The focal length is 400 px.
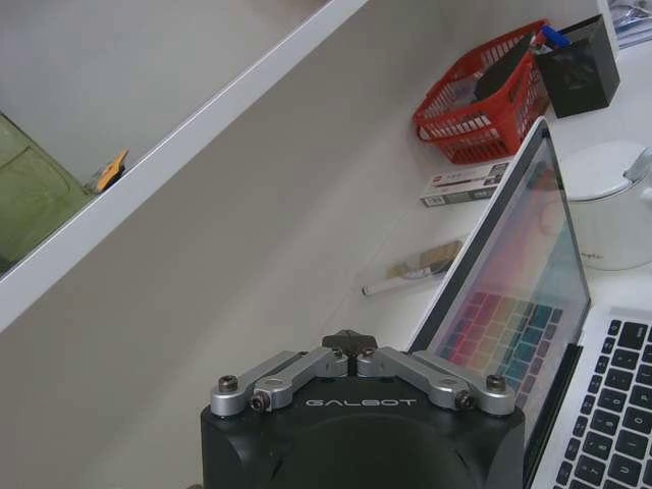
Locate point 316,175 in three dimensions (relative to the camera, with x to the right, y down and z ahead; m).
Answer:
(-0.014, -0.109, 0.592)

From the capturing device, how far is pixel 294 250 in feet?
1.872

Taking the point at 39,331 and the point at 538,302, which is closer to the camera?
the point at 538,302

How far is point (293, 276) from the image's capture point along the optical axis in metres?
0.570

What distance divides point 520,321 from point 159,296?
375 millimetres

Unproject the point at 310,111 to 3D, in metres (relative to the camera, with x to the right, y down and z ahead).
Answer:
(-0.022, -0.202, 0.584)

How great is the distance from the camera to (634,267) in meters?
0.375

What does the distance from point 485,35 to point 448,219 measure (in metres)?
0.388

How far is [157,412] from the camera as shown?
18.09 inches

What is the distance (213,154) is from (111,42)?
0.154m

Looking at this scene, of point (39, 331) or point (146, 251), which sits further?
point (146, 251)

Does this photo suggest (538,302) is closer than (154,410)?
Yes

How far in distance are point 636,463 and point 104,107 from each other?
0.557m

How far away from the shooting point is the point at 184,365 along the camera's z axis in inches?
18.82

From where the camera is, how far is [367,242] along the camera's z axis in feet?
2.151

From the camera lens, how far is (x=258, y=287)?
0.535 m

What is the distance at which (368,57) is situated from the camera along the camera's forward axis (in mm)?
653

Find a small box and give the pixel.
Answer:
(463, 183)

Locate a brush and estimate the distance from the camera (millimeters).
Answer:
(413, 271), 547 millimeters
